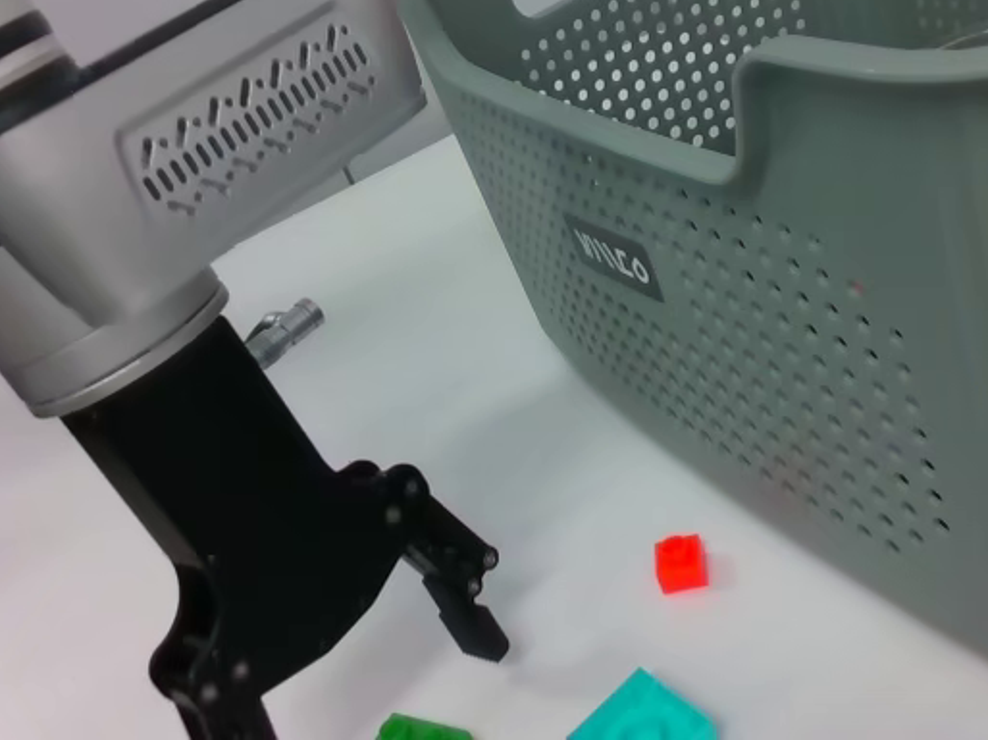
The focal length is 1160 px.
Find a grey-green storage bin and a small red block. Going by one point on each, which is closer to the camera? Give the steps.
Grey-green storage bin: at (888, 305), depth ≈ 26.0 cm
Small red block: at (678, 555), depth ≈ 38.9 cm
Depths: 26.0 < 38.9
Answer: grey-green storage bin
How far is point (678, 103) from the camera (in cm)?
56.4
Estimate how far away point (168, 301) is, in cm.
27.2
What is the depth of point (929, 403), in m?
0.269
